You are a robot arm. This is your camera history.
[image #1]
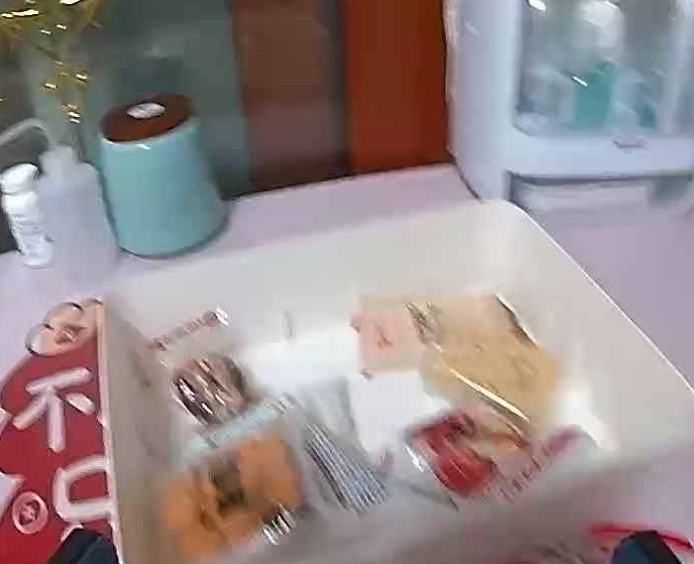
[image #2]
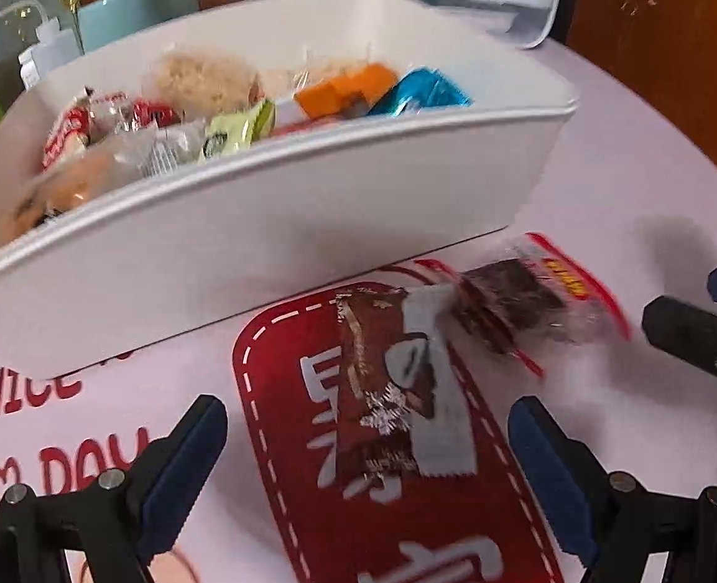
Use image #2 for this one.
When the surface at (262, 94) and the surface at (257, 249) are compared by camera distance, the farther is the surface at (262, 94).
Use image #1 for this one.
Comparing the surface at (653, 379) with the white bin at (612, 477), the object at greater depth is the surface at (653, 379).
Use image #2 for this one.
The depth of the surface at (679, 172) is 26.6 centimeters.
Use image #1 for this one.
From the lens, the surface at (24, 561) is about 32.8 centimeters away.
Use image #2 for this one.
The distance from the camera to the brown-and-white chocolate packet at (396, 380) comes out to 14.3 centimeters.
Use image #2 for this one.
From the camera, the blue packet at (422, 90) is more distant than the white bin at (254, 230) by 7.2 centimeters.
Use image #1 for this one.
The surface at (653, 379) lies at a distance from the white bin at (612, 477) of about 8.0 centimeters.
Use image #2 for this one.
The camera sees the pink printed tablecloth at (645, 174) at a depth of 25.4 centimeters.
